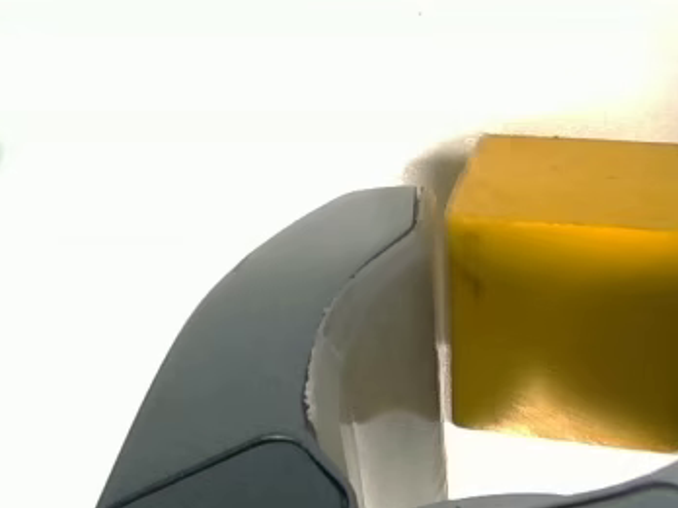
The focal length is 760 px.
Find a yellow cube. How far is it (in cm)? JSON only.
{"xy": [581, 246], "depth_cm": 10.9}
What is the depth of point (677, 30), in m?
0.132
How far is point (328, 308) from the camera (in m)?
0.088
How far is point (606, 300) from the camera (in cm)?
11.1
